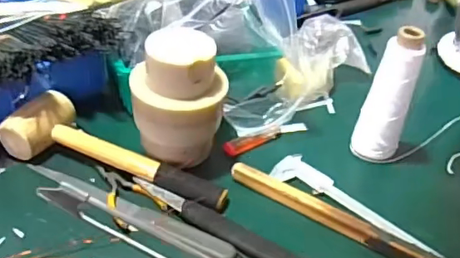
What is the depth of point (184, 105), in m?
0.557
